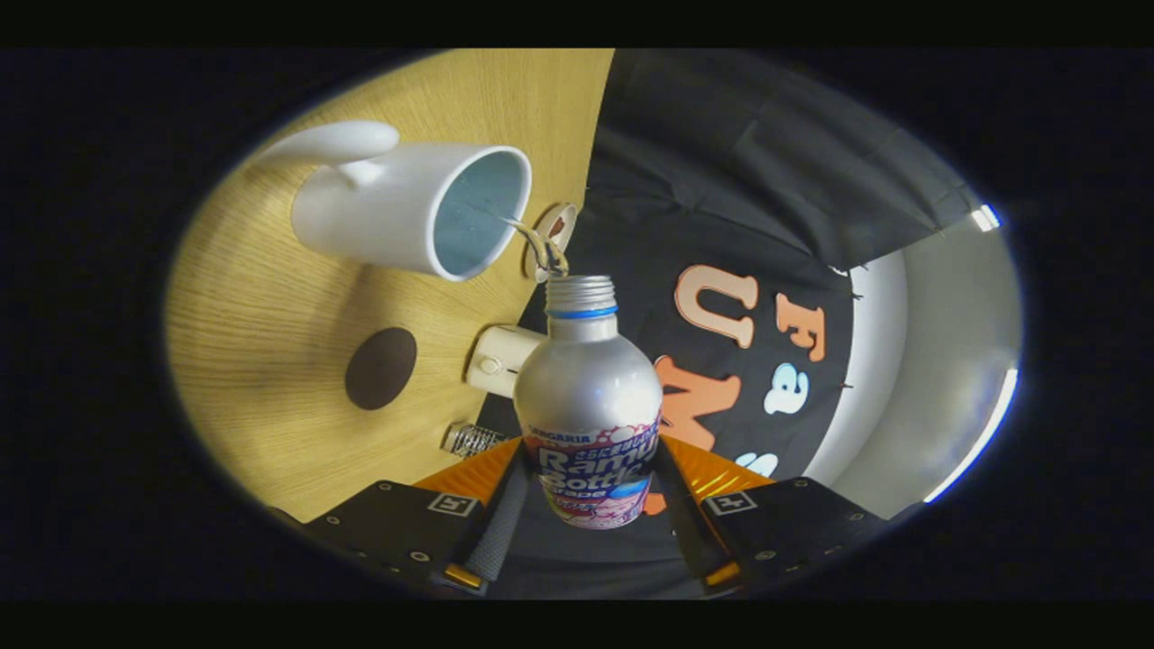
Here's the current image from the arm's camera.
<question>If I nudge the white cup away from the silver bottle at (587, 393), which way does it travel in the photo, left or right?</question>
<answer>Left.</answer>
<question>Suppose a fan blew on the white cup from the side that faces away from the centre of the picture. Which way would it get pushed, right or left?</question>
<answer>Right.</answer>
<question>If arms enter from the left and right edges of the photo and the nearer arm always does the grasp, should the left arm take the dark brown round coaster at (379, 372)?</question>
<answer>Yes.</answer>
